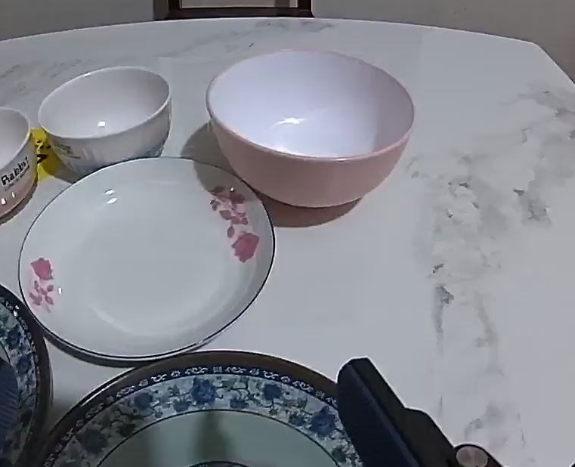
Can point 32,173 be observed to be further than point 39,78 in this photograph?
No

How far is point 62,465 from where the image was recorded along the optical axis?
198mm

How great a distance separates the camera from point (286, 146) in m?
0.40

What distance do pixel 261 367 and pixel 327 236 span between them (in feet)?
0.41

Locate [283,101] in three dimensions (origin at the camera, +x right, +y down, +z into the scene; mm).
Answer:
(0, -111, 383)

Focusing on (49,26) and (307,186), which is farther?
(49,26)

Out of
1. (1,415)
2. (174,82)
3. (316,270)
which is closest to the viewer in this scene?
(1,415)

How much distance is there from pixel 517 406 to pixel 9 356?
323 millimetres

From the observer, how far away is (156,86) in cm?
38.0

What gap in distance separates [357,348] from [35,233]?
231mm

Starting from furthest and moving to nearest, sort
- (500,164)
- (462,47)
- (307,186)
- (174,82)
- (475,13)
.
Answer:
(475,13), (462,47), (174,82), (500,164), (307,186)

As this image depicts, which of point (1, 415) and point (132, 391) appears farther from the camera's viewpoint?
point (132, 391)

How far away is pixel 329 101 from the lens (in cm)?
38.7

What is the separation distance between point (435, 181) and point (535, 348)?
0.550 ft

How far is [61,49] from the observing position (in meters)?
0.56

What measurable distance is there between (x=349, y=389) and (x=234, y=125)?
275mm

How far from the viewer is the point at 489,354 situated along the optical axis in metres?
0.28

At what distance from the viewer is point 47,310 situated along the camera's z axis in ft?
0.84

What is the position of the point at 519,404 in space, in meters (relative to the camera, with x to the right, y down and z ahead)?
(0.155, 0.105, 0.258)

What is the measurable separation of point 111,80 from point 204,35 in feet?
0.76

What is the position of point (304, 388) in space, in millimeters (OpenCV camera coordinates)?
(11, 82, 241)

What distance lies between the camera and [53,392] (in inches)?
9.48

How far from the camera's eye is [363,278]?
0.32m
